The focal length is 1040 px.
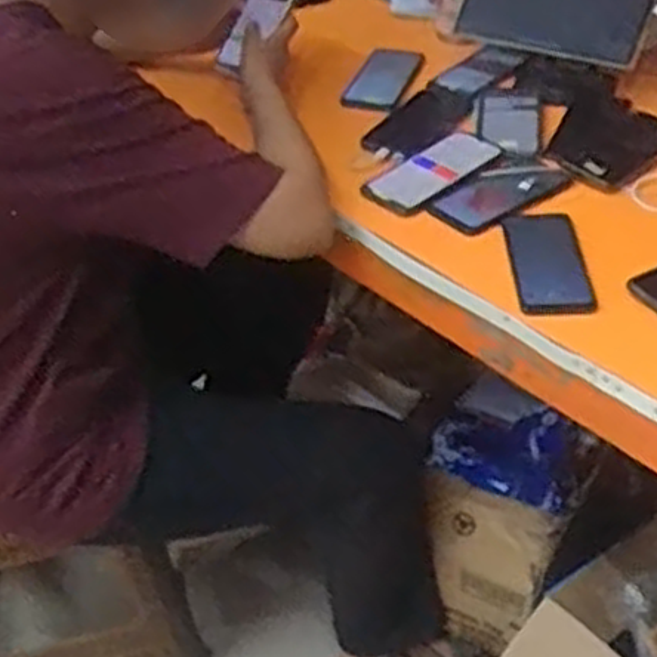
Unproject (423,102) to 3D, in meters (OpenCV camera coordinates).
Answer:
(0.122, -0.289, 1.324)

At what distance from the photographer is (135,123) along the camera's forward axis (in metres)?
1.032

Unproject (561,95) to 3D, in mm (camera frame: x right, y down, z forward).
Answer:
(291, -291, 1281)

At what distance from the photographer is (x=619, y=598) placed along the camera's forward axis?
1353mm

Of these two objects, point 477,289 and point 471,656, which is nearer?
point 477,289

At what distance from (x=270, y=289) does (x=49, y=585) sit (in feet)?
2.045

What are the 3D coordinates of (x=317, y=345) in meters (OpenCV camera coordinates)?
(-0.018, 0.028, 1.725)

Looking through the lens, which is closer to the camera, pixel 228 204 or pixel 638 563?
pixel 228 204

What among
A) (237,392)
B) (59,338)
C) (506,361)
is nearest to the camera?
(506,361)

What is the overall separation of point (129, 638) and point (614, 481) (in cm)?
72.6

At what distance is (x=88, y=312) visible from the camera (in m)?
1.123

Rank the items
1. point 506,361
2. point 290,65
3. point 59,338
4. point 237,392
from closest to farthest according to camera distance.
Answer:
point 506,361
point 59,338
point 290,65
point 237,392

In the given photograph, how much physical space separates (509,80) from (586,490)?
21.50 inches

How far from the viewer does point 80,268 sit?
3.562ft

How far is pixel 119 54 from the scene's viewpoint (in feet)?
3.969

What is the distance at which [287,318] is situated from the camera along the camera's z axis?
1.369 meters

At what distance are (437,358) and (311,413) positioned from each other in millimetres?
232

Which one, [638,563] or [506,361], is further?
[638,563]

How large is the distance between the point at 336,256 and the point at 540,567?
0.531 m

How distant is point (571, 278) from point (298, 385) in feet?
2.365

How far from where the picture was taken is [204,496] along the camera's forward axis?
4.998 ft

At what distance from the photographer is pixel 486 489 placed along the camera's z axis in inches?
54.22

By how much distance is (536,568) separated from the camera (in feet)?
4.419
